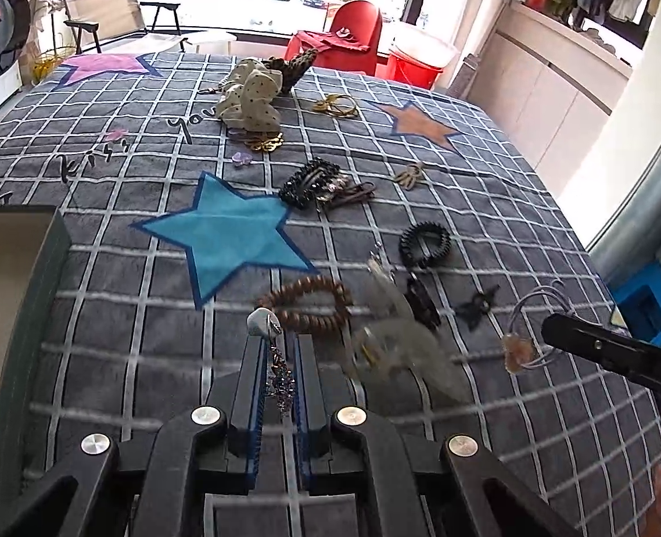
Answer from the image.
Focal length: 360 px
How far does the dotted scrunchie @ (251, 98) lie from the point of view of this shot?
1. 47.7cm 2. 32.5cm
2
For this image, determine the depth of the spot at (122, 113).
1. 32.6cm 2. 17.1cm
1
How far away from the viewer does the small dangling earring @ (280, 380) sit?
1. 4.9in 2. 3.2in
1
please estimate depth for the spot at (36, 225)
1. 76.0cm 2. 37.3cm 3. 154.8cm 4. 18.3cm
4
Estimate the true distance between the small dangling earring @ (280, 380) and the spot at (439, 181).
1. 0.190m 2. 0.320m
2
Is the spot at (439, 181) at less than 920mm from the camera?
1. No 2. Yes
2
